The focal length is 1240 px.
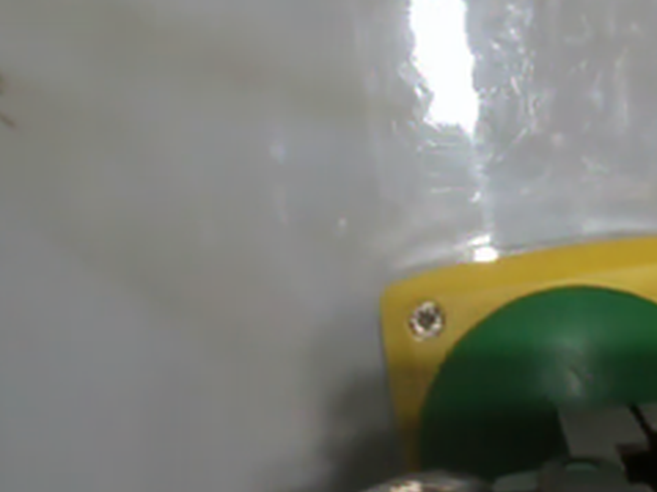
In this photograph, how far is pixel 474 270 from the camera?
0.24 metres

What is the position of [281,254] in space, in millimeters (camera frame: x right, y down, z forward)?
(-12, 2, 312)

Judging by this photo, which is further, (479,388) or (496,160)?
(496,160)

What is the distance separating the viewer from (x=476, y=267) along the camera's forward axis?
24.3 centimetres

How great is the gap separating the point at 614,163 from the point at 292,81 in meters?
0.08

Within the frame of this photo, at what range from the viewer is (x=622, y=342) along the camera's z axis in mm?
223

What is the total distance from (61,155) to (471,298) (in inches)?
4.92

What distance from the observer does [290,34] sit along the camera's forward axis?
1.020 feet

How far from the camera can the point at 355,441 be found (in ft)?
1.02

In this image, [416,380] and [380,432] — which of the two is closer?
[416,380]

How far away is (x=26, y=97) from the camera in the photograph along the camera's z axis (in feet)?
1.04

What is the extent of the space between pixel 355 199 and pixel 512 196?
0.128 ft

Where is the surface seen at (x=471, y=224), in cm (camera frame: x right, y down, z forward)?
(3.6, -0.5, 30.8)

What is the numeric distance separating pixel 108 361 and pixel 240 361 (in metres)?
0.03

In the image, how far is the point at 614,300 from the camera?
8.79 inches

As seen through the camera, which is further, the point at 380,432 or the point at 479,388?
the point at 380,432

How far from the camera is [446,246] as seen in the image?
1.014ft

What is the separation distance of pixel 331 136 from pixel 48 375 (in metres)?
0.09

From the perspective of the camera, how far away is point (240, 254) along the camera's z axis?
12.33 inches

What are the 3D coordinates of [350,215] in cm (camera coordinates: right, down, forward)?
(0.5, -0.8, 31.1)

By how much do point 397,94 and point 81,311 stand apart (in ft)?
0.31
